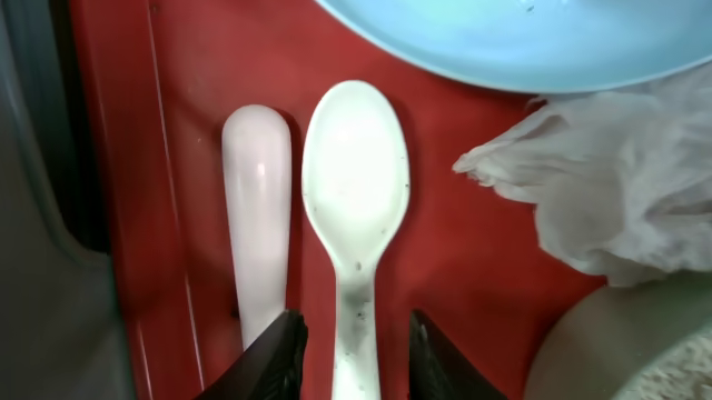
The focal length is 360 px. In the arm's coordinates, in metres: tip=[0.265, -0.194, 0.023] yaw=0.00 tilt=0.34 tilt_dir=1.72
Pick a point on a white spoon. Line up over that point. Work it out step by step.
White spoon: at (356, 177)
Where the gripper would land: (357, 298)
Offset right in the image: about -0.001 m
Offset up in the image: about 0.038 m
Image right, in the arm's axes = (cos(yaw), sin(yaw)) = (cos(0.00), sin(0.00)) = (1.000, 0.000)
Image up, in the arm's axes = (-sin(yaw), cos(yaw)) = (0.000, 1.000)
Move = offset right * image right + offset up * image up = -0.001 * (1.000, 0.000) + 0.038 * (0.000, 1.000) = (-0.001, 0.038) m
Target = tip + move = (0.265, -0.194) + (-0.001, 0.038) = (0.264, -0.156) m
Distance to move = sqrt((-0.001)^2 + 0.038^2) = 0.038 m
Lined up before moving (within 0.02 m)? 0.038 >= 0.02, so no
